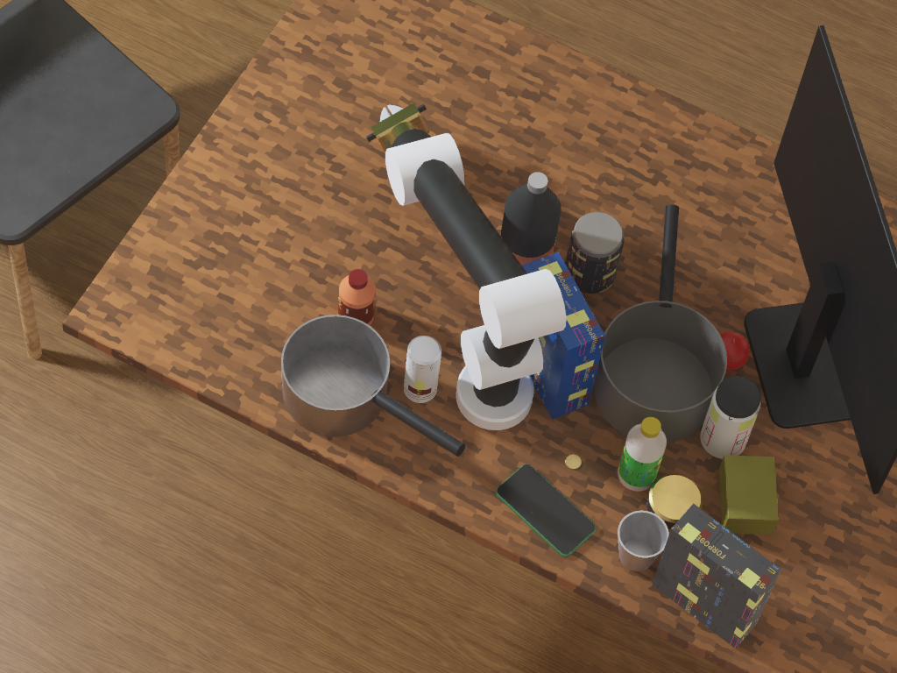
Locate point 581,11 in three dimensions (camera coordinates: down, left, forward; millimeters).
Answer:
(-708, -290, 5280)

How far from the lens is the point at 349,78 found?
163.69 inches

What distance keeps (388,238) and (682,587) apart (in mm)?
786

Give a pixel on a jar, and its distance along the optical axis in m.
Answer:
(595, 251), 3.868 m

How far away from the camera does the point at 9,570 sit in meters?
4.55

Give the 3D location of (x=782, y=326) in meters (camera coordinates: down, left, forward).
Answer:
(-0.016, -0.547, 3.959)

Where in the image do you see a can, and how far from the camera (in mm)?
[422, 369], 3754 mm

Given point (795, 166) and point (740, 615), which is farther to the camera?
point (795, 166)

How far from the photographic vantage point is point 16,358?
477.2cm

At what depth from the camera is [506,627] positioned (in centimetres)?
455.8

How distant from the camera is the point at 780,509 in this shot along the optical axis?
380.6cm

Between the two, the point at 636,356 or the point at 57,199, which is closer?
the point at 636,356

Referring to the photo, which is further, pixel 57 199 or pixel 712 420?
pixel 57 199

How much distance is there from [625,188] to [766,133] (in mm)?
1149

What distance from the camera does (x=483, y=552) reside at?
15.195 ft

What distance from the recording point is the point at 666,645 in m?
4.56

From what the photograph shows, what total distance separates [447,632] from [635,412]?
3.072 feet

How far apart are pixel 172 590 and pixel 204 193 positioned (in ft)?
2.94

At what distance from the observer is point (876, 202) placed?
137.14 inches
